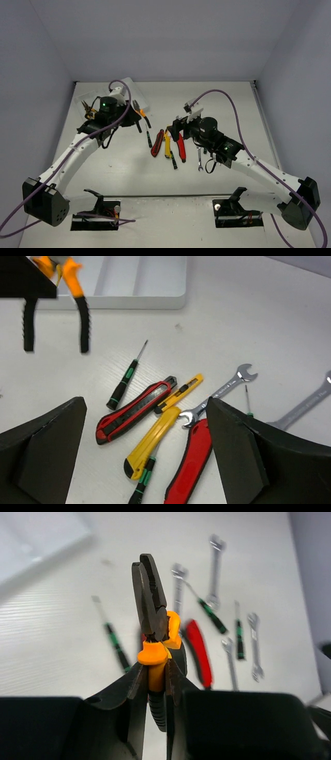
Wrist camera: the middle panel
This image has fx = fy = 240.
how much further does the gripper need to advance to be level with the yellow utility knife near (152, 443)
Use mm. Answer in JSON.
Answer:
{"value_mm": 70}
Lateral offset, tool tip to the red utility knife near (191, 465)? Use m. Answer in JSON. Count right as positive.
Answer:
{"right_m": 0.064}
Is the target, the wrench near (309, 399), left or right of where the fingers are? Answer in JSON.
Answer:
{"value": "right"}
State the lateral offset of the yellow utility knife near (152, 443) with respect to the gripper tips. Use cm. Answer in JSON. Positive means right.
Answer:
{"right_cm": 1.2}
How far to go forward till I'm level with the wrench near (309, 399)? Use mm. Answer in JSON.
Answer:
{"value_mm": 126}
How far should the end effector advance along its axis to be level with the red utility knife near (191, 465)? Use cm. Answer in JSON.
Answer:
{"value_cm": 3.6}
